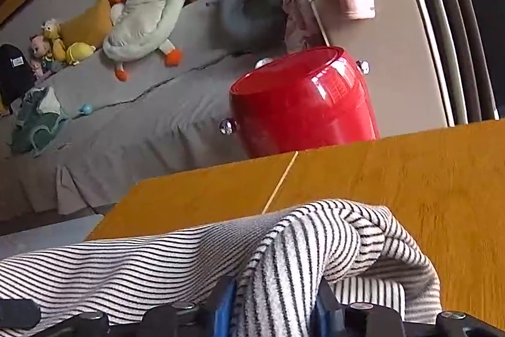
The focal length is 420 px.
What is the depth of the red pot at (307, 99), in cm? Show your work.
Real size ≈ 23.7 cm
Opposite edges: (231, 110), (367, 90)
Apparent size = sqrt((367 - 231)^2 + (110 - 90)^2) = 137 px
Depth = focal length * real size / apparent size = 420 * 23.7 / 137 = 72.7 cm
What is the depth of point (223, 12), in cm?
144.8
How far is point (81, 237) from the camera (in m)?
0.812
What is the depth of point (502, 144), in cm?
33.8
